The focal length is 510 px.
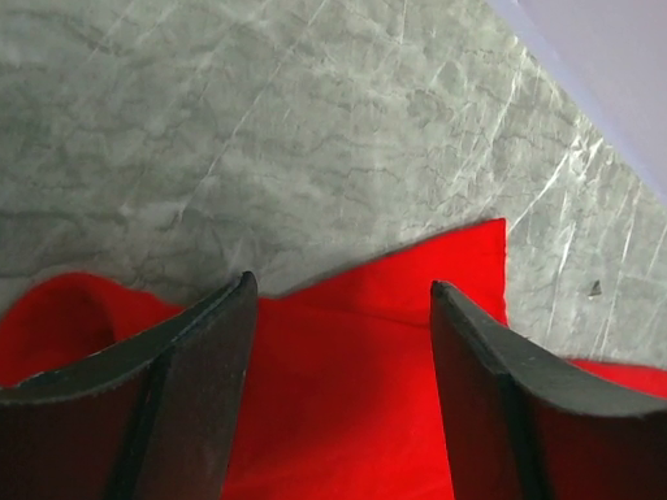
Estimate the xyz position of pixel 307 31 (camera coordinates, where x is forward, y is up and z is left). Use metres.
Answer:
(0.152, 0.066, 0.008)

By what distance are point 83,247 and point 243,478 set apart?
8.6cm

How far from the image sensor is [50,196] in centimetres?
11.8

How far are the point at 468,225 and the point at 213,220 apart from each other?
12.5 cm

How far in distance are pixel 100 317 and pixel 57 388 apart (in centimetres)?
5.9

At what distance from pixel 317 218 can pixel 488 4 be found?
4.73 inches

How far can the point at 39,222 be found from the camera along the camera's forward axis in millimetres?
118

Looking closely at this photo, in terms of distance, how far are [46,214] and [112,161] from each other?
19 millimetres

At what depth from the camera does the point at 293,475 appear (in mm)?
171

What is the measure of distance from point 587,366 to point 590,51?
0.704ft

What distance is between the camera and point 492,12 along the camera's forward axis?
20.7 cm

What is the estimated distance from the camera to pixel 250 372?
0.159m

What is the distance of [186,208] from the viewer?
0.140 m

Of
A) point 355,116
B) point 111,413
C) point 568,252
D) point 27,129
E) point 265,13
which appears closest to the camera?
point 111,413

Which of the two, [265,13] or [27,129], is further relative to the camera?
[265,13]

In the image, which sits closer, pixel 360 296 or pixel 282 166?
pixel 282 166

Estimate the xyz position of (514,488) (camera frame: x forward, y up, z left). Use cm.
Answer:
(6.7, -3.2, -2.4)

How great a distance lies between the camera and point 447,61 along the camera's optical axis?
0.641 ft

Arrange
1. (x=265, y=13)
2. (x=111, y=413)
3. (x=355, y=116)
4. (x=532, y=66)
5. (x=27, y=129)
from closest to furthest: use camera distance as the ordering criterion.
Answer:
(x=111, y=413) < (x=27, y=129) < (x=265, y=13) < (x=355, y=116) < (x=532, y=66)

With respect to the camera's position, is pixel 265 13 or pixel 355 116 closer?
pixel 265 13

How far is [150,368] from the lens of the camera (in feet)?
0.275

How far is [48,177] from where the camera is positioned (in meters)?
0.117

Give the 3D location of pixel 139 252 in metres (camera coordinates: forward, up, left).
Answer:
(0.134, -0.001, 0.050)
